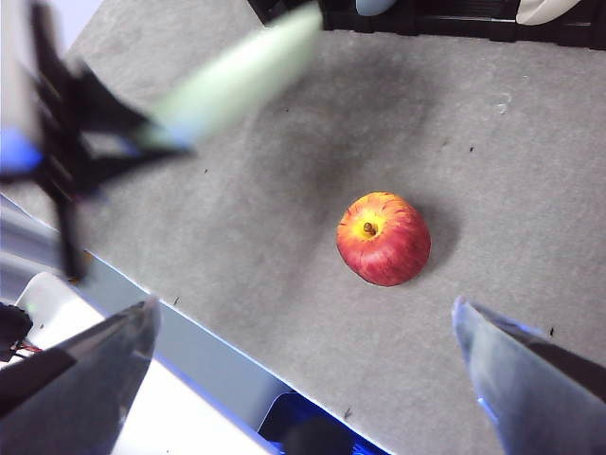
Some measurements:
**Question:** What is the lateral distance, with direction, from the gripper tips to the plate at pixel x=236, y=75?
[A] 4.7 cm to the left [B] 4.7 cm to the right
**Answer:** A

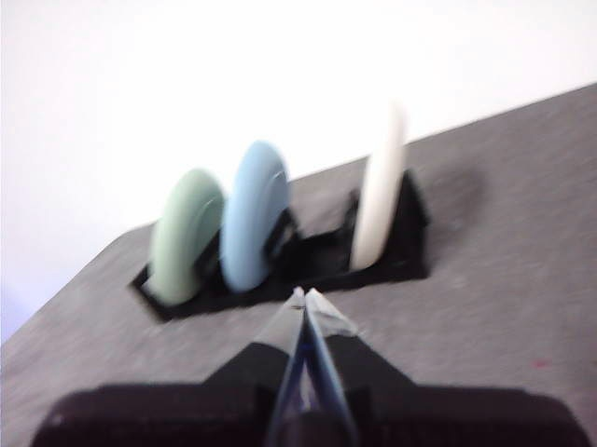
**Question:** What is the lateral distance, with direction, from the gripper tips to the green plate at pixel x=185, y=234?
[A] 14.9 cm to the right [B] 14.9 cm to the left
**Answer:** B

